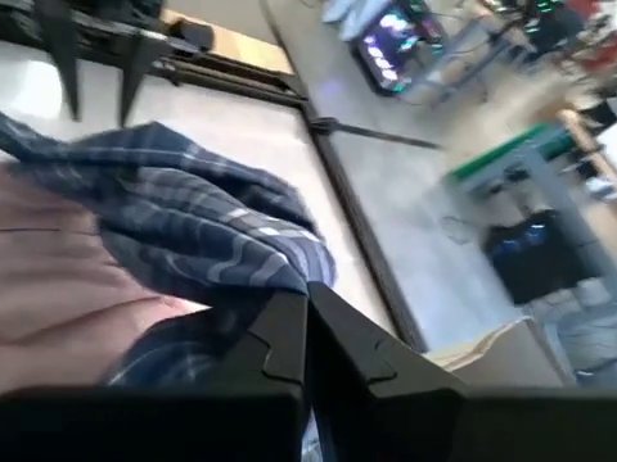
how far away is the spot at (557, 203) from the camera in this shot
Answer in meters. 3.07
what is distance of the spot at (71, 67) to the camera
Answer in meters. 0.31
For the spot at (441, 193) and the spot at (472, 285), whose distance to the camera is larger? spot at (441, 193)
Less than 1.4 m from the camera: is that where the spot at (513, 279) is? (Y/N) N
How far into the scene is the spot at (501, 217), counting from the camera in meters? 3.65
What distance separates the spot at (377, 93) from the camera in meters? 3.54
